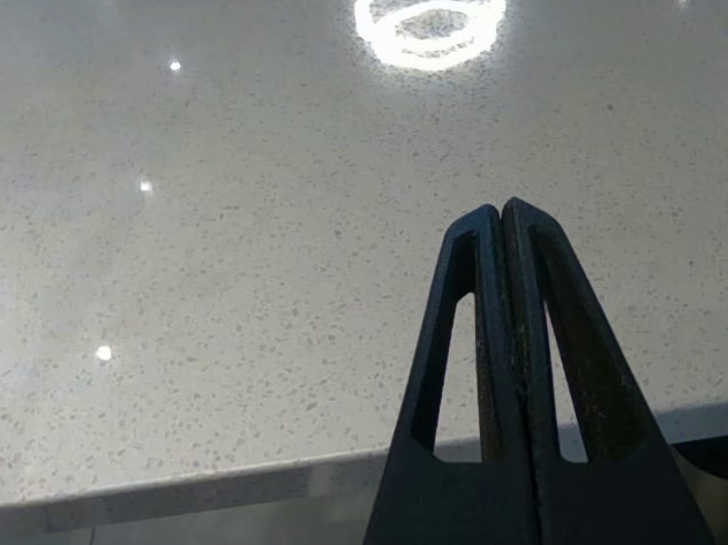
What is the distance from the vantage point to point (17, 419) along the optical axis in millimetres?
399

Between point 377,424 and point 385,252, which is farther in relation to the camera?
point 385,252

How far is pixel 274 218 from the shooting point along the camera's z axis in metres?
0.46

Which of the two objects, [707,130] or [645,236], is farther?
[707,130]

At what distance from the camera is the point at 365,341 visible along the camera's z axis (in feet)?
1.28

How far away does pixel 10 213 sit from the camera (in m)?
0.51

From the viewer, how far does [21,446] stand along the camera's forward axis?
1.276ft

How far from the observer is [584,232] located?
1.350 ft

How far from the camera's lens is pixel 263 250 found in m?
0.45

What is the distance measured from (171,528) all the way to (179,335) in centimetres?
89.6

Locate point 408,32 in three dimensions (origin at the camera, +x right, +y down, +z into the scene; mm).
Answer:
(35, -185, 573)

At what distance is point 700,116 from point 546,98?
0.10 m

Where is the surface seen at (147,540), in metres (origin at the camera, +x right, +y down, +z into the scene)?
(-0.334, 0.418, 1.199)

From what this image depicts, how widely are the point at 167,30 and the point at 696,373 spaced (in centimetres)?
50.3

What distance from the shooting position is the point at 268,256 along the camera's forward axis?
44.3 centimetres

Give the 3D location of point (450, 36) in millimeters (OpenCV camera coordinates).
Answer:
(66, -180, 561)

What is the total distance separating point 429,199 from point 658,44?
0.714 feet

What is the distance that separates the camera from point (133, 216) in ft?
1.60

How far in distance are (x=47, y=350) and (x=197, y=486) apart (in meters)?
0.13

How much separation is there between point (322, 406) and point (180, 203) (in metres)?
0.19

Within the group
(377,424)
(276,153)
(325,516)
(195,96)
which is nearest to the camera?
(377,424)

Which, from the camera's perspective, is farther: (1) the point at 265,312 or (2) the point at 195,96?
(2) the point at 195,96

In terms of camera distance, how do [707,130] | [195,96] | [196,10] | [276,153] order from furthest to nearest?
[196,10], [195,96], [276,153], [707,130]
